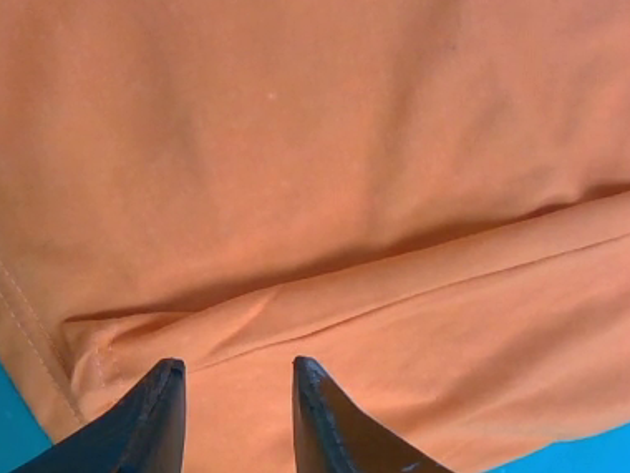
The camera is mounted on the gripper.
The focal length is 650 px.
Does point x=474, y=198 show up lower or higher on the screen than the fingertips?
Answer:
Higher.
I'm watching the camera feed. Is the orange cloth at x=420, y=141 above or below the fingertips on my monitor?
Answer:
Above.
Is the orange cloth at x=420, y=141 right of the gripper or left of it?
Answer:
Right.
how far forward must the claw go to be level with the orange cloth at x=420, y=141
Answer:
About 8.9 centimeters.
